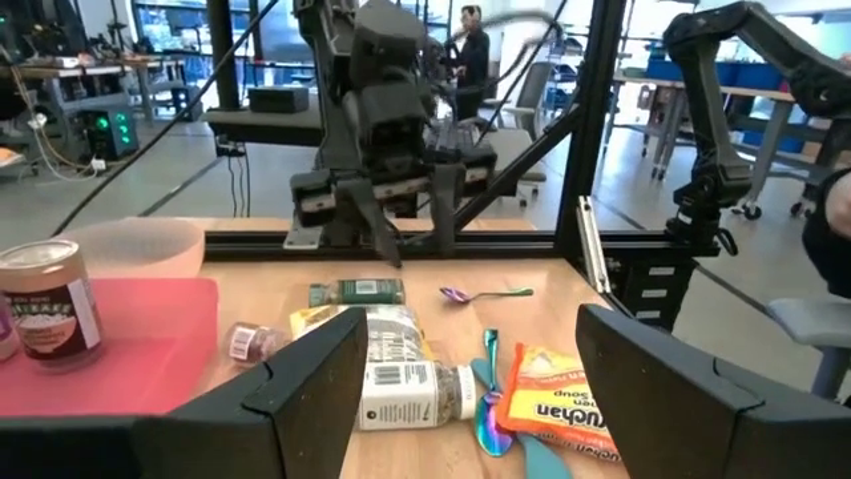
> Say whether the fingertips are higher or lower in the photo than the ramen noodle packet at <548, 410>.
Higher.
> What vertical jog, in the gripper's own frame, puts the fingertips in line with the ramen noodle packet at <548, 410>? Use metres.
Down by 0.190 m.
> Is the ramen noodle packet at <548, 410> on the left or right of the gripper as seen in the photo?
Right.
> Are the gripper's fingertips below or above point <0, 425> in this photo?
Above.
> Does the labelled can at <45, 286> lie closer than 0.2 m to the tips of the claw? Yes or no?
No.
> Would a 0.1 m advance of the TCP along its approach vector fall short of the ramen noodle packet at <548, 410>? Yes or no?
Yes.
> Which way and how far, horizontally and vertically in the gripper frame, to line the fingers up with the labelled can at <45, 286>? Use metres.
Left by 0.341 m, down by 0.104 m.
